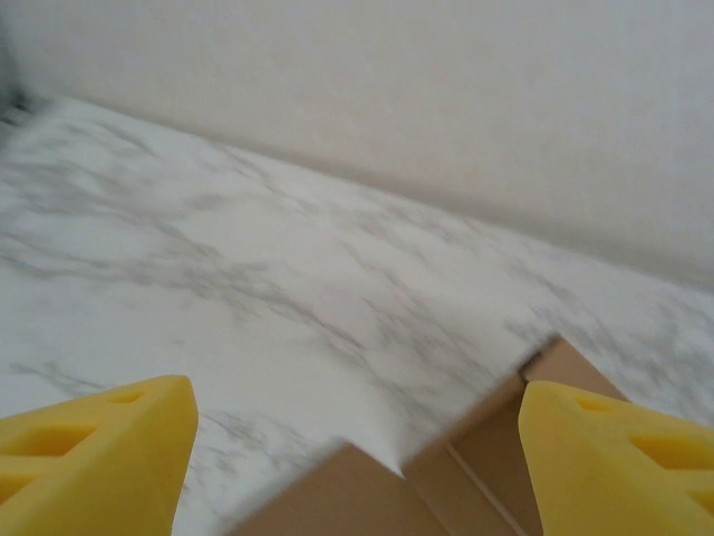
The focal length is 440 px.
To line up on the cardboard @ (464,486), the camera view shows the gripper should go down.
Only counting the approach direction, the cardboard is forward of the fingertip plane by six inches.
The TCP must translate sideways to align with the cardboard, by three inches right.
